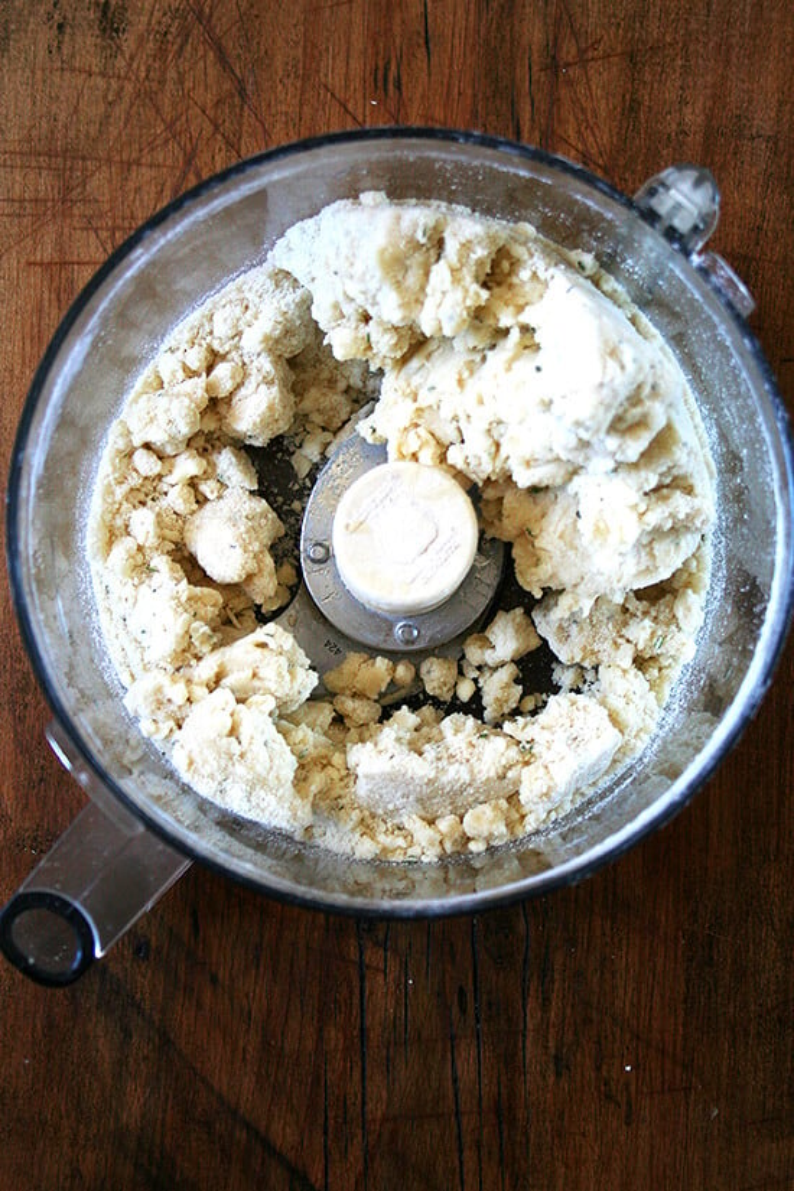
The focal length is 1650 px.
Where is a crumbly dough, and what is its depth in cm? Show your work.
Location: (445, 402)
Edge pixels: (300, 835), (514, 228)
Span in the image = √((514 - 300)² + (835 - 228)²) = 644 px
True span ≈ 16.5 cm
Depth = focal length × true span / span in the image = 1650 × 16.5 / 644 = 42.3 cm
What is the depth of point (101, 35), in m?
0.44
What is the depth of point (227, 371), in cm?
42.6
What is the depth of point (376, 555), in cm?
42.6
